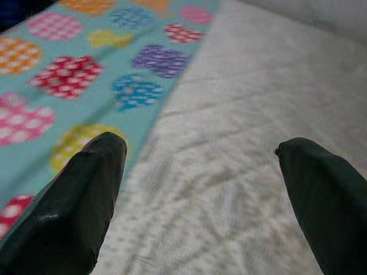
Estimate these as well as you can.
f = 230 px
(1) how far the quilted cover seen at 241,149 from the point at 104,164
[centimeters] Reply in plain English.
Solution: roughly 30.1 cm
(2) camera to the point at 302,201 longer than camera to the quilted cover seen at 241,149? (yes/no)
Solution: No.
(3) Calculate the distance from the point at 302,201 to the blanket seen at 86,74. [centimeters] Reply in plain English.
Solution: Just about 37.8 cm.
